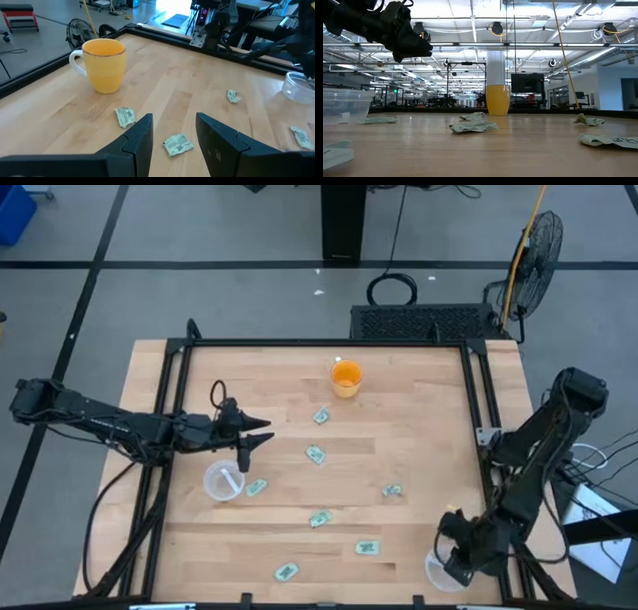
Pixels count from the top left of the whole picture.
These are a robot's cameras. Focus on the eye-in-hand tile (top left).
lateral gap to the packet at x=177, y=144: 2 cm to the right
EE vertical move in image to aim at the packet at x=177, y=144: down
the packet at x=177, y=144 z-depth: 28 cm
